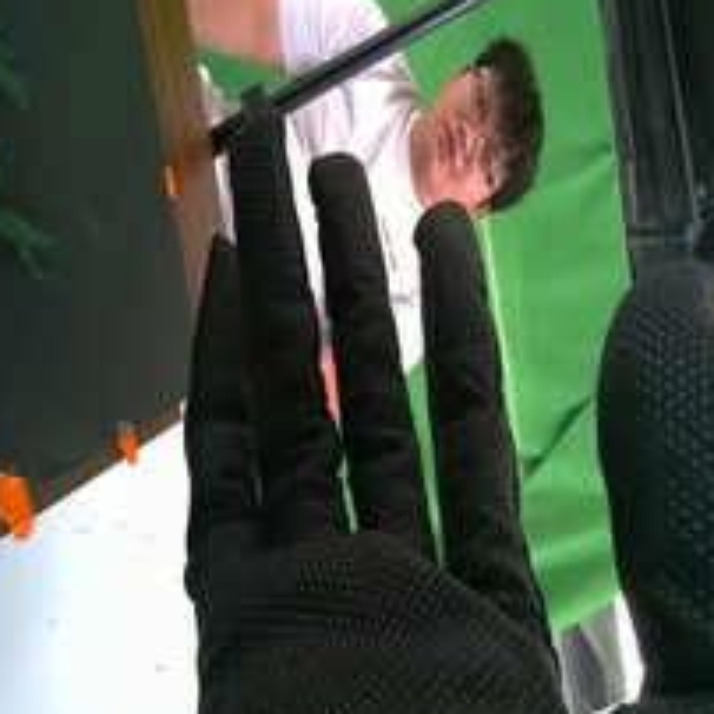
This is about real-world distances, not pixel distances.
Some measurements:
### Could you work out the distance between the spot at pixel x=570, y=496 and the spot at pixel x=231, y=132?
1523 mm

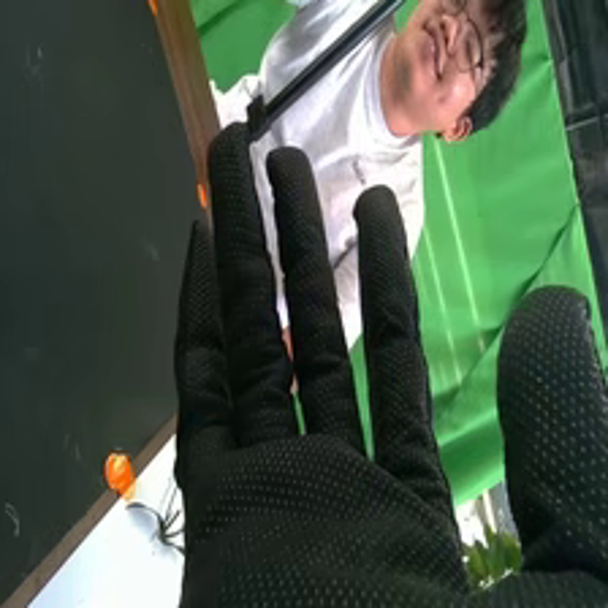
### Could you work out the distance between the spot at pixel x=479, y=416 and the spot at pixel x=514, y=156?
692 mm

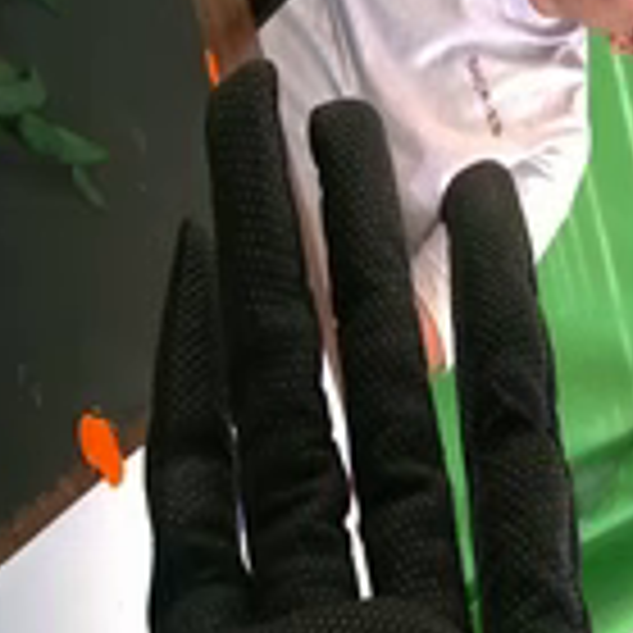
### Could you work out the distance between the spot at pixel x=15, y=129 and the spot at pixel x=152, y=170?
89 mm

